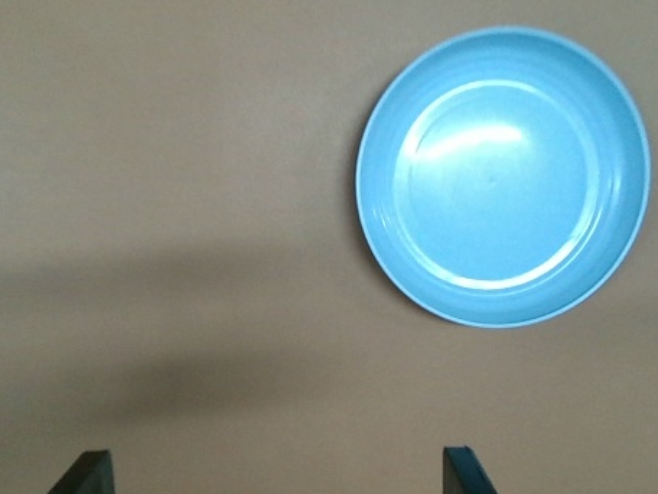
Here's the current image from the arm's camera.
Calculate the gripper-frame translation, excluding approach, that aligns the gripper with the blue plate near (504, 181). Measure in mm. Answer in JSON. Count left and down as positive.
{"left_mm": -145, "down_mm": -82}
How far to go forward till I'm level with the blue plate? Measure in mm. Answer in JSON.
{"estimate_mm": 236}
